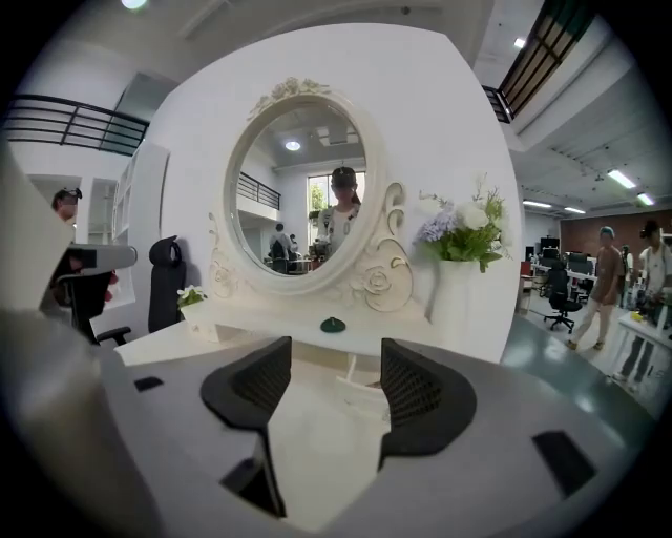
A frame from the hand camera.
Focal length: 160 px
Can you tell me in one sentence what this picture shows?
A gripper with two black jaws faces a white vanity table with an ornate mirror, a small dark green object and a vase of flowers, while people stand in the room around it.
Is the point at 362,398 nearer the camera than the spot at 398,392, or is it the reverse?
spot at 398,392
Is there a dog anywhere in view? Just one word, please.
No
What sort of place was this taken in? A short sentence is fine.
It looks like a bright, open office or workshop with white walls and desks in the background.
